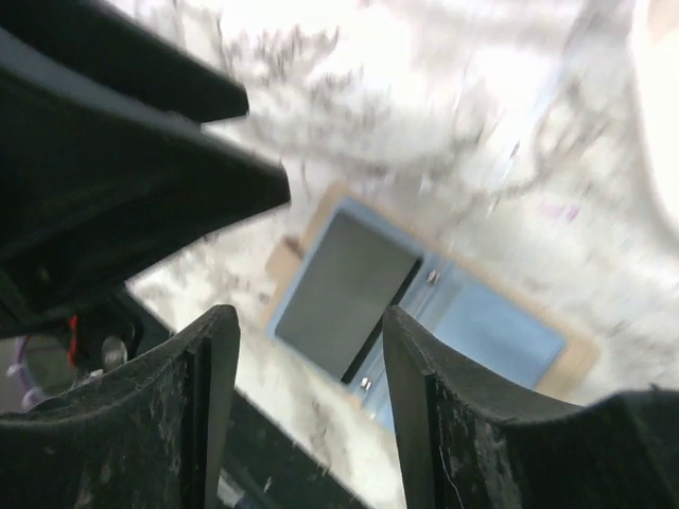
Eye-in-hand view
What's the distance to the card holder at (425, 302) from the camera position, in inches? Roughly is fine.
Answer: 9 inches from the camera.
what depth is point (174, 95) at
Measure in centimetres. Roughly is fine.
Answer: Roughly 17 centimetres.
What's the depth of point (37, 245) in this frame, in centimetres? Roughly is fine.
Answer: It's about 12 centimetres away.
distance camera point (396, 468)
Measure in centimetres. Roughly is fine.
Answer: The depth is 26 centimetres.
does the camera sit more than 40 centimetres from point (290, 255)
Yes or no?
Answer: No.
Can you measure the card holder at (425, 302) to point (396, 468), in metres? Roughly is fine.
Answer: Somewhere around 0.10 metres.
